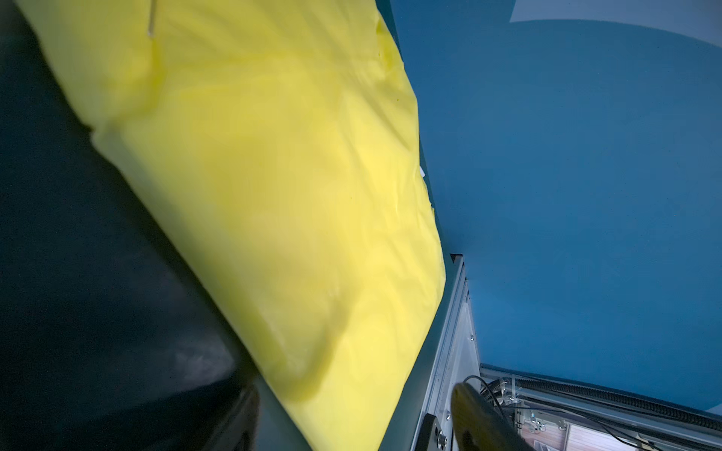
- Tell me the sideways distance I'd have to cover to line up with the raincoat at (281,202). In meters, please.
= left: 0.030
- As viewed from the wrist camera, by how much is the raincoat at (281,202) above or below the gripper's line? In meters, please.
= up: 0.053
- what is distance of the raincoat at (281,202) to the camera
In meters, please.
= 0.100
